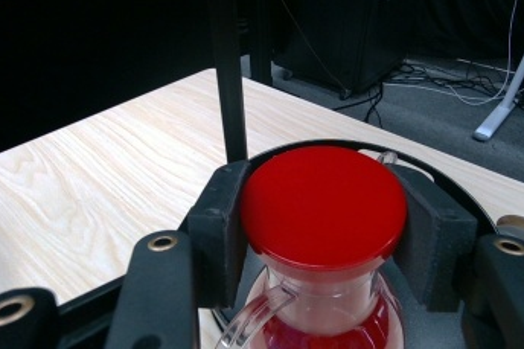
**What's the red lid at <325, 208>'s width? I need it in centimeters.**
My estimate is 4.0 cm.

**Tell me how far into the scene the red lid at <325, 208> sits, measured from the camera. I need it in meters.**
I'd estimate 0.080 m.

